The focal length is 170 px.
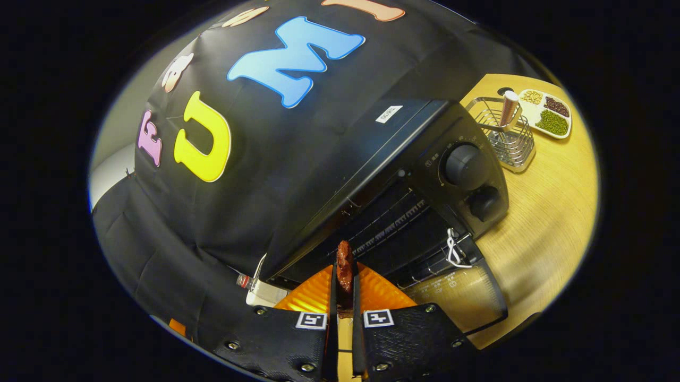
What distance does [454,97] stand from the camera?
1.038 ft

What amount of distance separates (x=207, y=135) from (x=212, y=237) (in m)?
0.502

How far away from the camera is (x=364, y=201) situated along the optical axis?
118 millimetres

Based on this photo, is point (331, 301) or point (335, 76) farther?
point (335, 76)

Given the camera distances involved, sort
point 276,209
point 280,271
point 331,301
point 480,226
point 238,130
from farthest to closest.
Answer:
point 276,209, point 238,130, point 280,271, point 480,226, point 331,301

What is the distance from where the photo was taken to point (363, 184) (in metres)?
0.112

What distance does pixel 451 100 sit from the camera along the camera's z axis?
0.081 meters

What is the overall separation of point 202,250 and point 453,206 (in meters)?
0.968

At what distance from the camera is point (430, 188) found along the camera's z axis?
12.2 centimetres

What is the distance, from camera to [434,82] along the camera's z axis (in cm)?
30.2

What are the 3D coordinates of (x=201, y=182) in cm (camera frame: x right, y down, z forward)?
(-54.8, -5.5, 49.4)

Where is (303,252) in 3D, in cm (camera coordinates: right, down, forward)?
(-3.8, 6.4, 15.4)

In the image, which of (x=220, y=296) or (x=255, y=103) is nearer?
(x=255, y=103)

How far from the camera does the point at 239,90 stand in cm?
33.5

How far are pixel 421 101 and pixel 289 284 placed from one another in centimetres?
29.7

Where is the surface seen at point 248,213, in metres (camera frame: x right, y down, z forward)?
(-0.351, 0.077, 0.569)

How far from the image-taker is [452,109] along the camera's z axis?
81 mm

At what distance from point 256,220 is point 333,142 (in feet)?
1.431

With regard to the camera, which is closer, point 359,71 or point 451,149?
point 451,149

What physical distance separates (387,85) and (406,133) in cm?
36.3

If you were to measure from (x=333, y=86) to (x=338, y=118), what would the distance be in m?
0.100

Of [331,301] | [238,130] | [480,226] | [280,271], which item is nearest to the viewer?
[331,301]

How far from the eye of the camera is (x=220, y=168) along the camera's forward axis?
454mm
